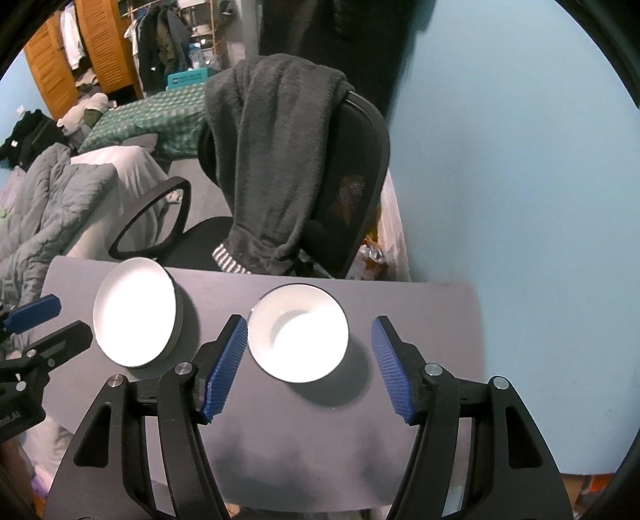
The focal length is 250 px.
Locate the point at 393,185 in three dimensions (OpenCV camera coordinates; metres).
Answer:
(0.306, -0.275, 0.845)

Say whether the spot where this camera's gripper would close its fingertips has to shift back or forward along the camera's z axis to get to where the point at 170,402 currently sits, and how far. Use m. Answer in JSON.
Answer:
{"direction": "back", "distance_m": 0.074}

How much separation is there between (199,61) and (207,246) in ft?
5.433

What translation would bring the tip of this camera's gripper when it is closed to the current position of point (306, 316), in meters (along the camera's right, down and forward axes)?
(-0.007, 0.040, 0.199)

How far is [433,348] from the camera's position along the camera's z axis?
1.095 feet

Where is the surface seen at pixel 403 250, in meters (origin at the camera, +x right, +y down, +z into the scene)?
(0.301, -0.029, 0.752)

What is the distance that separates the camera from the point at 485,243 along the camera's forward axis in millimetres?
357

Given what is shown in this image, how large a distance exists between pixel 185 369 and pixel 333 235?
405 millimetres

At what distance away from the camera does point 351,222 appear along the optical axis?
15.05 inches

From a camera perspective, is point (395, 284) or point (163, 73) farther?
point (163, 73)

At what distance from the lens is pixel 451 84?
0.380 metres

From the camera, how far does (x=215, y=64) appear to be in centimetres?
134.7

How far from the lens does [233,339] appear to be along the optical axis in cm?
9.3

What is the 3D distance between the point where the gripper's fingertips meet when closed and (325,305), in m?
0.166

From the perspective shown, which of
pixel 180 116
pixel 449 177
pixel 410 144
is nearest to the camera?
pixel 449 177

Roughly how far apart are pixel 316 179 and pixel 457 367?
0.390 metres

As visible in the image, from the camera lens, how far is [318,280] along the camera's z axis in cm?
37.2

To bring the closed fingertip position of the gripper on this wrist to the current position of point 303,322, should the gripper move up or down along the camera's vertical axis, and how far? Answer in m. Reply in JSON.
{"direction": "down", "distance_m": 0.050}

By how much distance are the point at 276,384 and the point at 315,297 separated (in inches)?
5.44

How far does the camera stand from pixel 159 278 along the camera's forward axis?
0.325 metres

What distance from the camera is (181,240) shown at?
2.066 feet

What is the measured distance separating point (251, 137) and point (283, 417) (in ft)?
1.502

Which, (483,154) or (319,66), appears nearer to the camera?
(319,66)

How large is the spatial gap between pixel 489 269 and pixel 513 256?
6.5 cm

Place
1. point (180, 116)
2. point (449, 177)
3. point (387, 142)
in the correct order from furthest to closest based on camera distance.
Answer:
point (180, 116)
point (449, 177)
point (387, 142)

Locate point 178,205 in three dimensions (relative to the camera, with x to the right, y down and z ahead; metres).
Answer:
(-0.752, -0.308, 1.242)

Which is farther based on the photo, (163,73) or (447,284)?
(163,73)
